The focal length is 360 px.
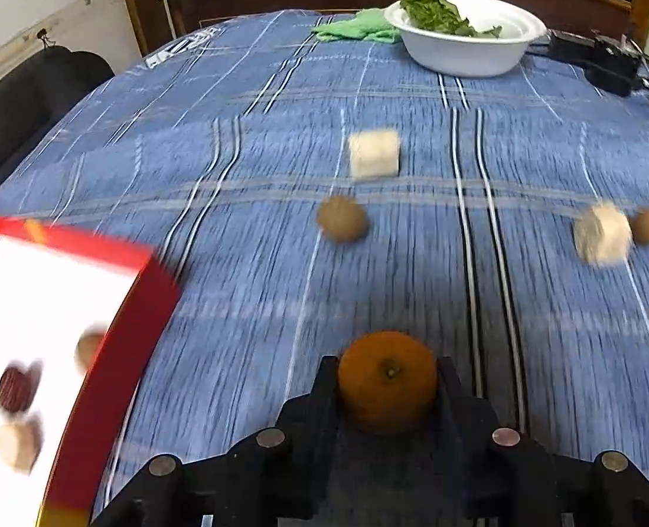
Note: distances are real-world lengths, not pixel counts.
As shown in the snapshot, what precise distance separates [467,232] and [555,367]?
77 mm

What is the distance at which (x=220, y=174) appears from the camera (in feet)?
0.726

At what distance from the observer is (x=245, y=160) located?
0.228 m

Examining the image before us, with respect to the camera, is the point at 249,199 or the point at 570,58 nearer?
the point at 249,199

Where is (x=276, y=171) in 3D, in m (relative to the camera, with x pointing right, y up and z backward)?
(-0.030, 0.055, -0.215)

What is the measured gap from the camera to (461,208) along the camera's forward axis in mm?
174

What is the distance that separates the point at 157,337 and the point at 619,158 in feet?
0.952

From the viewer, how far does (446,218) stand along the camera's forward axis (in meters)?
0.171

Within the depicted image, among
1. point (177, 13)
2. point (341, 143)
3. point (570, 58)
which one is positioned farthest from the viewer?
point (177, 13)

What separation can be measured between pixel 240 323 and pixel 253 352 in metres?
0.015

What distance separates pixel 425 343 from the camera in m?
0.132

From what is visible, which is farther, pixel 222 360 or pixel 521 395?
pixel 222 360

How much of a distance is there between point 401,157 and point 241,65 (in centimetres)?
26.7

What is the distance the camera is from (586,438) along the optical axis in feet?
0.308

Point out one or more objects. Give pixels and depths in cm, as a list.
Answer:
- blue tabletop (554, 305): 13.1 cm
- white bowl (466, 43): 23.2 cm

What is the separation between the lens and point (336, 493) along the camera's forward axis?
102 millimetres

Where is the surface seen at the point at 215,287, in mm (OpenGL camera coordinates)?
(-51, -11, -165)

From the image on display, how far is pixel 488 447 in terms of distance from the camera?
0.063 m
